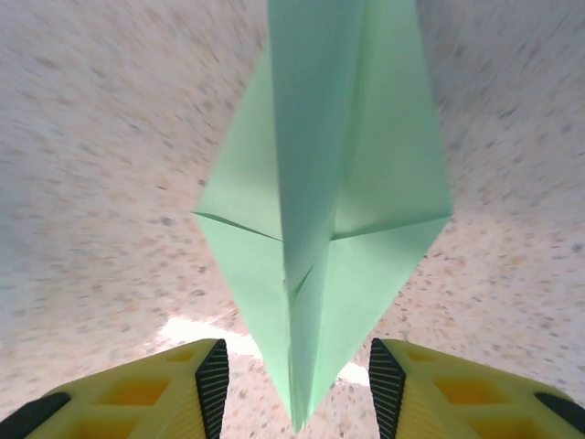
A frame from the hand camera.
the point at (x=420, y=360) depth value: 3.0 in
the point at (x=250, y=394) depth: 7.2 in
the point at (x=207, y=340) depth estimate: 3.4 in
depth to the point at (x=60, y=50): 6.5 in
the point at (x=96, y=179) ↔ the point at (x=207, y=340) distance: 4.9 in
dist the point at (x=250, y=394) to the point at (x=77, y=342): 3.8 in
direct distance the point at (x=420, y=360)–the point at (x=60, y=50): 7.7 in
